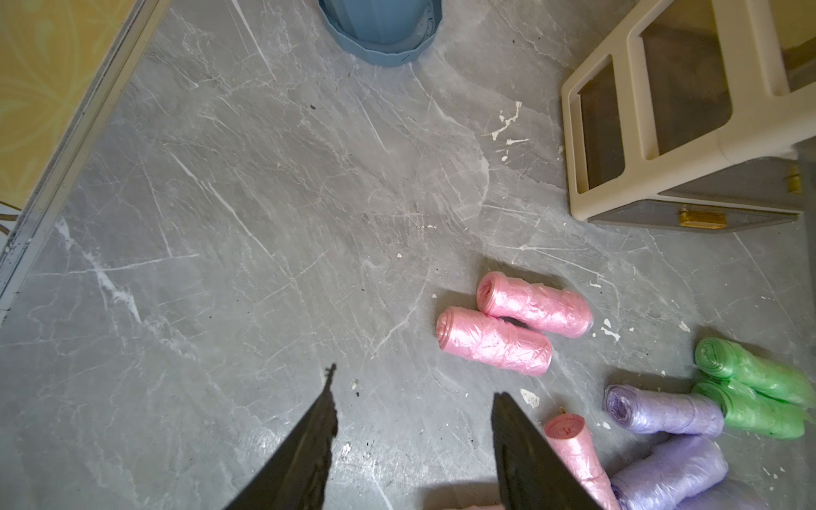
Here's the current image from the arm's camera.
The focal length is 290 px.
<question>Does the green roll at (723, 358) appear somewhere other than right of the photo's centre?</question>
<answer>no</answer>
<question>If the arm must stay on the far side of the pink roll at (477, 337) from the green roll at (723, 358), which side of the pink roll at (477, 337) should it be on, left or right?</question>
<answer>left</answer>
